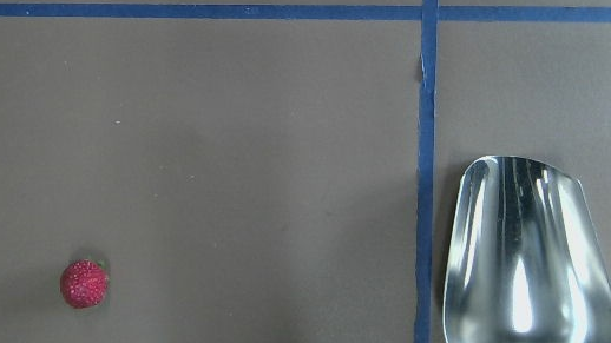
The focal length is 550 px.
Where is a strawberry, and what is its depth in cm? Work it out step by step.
Location: (85, 278)
Endpoints: (60, 284), (107, 284)
Size in pixels = 107 − 60 = 47 px
True size ≈ 3.1 cm
Depth = focal length × true size / size in pixels = 550 × 3.1 / 47 = 36.3 cm
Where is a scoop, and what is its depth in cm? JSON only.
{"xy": [529, 292], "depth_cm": 33.2}
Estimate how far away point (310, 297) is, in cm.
37.1
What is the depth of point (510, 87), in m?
0.360
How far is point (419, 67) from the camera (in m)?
0.369
